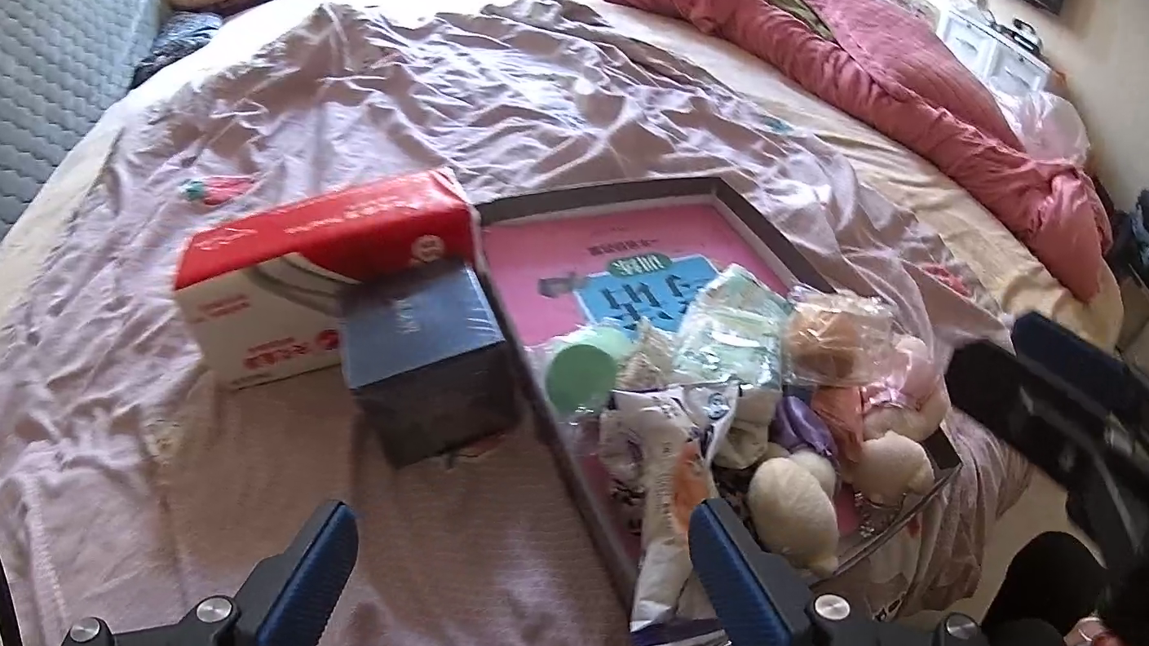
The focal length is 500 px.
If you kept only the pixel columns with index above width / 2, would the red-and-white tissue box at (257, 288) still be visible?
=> no
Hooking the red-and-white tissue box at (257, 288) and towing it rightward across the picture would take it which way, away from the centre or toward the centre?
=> toward the centre
